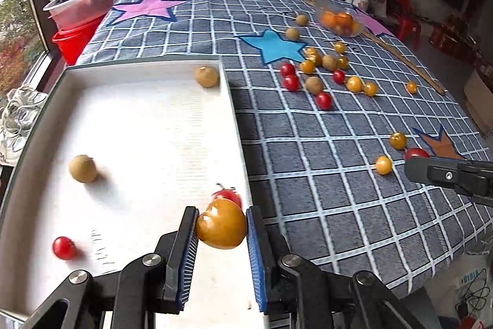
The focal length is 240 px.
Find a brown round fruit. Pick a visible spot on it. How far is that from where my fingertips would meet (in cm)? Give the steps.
Where the fingertips would meet: pixel (222, 214), depth ≈ 13.1 cm
Brown round fruit: pixel (221, 226), depth ≈ 10.4 cm
Forward = object depth - fingertip depth = 10.4 - 13.1 = -2.7 cm
Right of the fingertips ≈ 0.0 cm
Down from the fingertips ≈ -0.2 cm
Total distance = sqrt(forward^2 + right^2 + down^2) = sqrt((-2.7)^2 + 0.0^2 + (-0.2)^2) = 2.7 cm
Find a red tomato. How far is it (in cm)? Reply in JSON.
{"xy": [63, 247], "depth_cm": 14.5}
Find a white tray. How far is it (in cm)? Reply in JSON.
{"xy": [162, 138], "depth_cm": 23.8}
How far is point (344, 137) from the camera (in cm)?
26.1
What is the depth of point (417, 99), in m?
0.334
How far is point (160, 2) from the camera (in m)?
0.501
